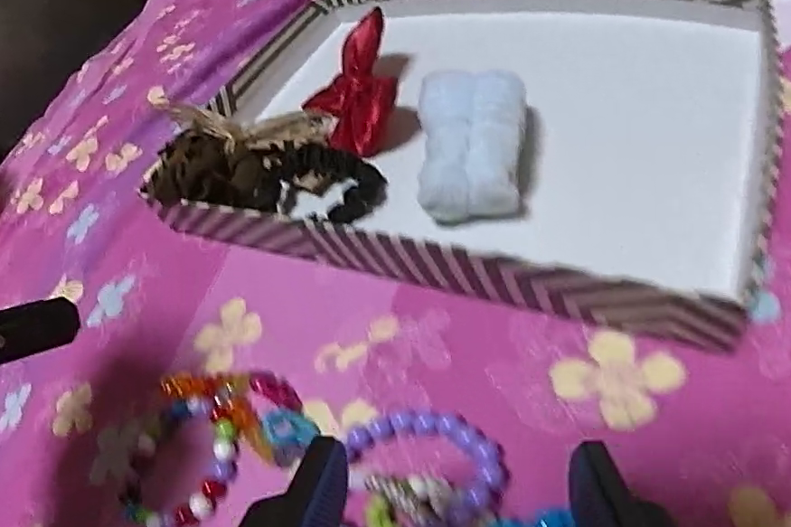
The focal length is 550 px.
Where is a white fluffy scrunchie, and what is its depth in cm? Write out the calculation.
Location: (472, 143)
Opposite edges: (424, 147), (523, 148)
Apparent span = sqrt((523 - 424)^2 + (148 - 147)^2) = 99 px
True span: about 4.3 cm
Depth = focal length * true span / apparent span = 550 * 4.3 / 99 = 23.9 cm
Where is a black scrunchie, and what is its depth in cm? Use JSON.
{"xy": [343, 190], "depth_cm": 28.9}
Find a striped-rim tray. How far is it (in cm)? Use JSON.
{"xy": [477, 275], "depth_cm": 20.8}
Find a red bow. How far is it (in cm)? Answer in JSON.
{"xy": [354, 89], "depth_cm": 30.4}
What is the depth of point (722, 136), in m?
0.235
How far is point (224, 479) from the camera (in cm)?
21.4
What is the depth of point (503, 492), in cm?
18.3
